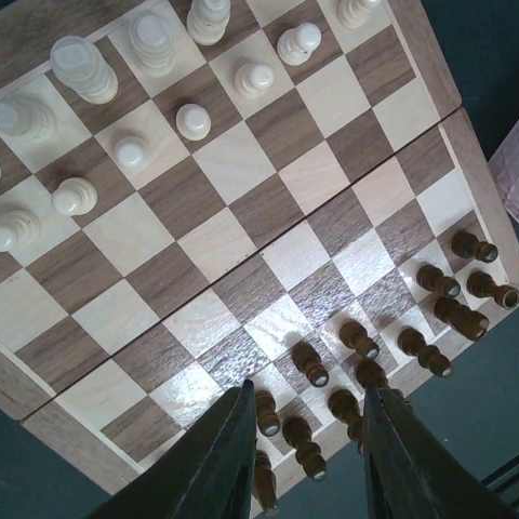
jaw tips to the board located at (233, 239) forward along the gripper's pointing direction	129 millimeters
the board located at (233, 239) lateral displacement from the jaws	41 millimeters left
